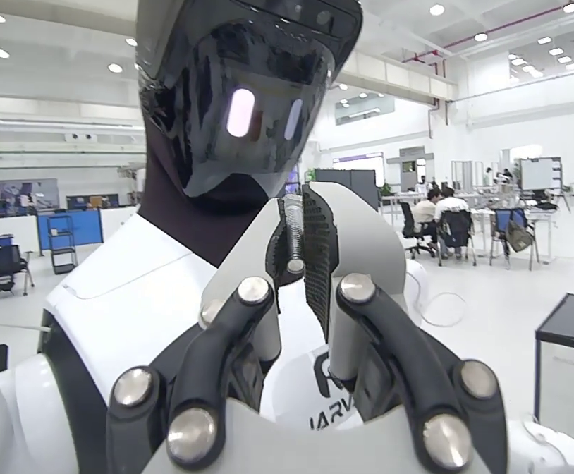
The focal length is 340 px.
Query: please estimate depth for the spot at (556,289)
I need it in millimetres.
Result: 3174
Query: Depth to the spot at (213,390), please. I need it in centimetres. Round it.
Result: 7
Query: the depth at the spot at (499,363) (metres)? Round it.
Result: 2.25
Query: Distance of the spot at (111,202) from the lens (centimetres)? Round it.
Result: 602
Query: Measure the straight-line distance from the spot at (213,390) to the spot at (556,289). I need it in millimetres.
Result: 4177
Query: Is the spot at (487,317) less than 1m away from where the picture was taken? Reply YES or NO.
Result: NO
